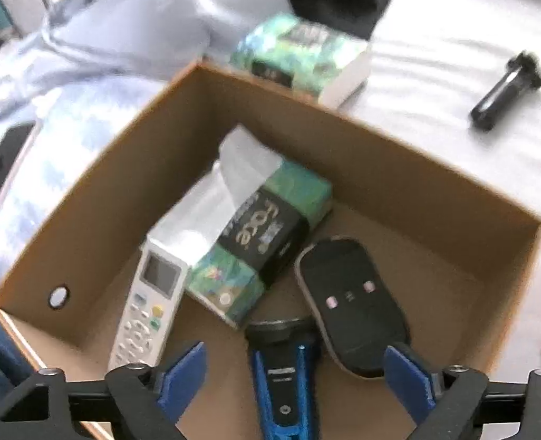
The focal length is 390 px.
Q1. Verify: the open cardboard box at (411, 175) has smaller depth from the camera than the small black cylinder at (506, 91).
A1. Yes.

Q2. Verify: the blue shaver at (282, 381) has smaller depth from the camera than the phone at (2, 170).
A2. Yes.

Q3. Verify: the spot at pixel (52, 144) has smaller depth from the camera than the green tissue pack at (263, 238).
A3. No.

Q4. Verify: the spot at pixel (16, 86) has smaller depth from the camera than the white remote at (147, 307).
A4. No.

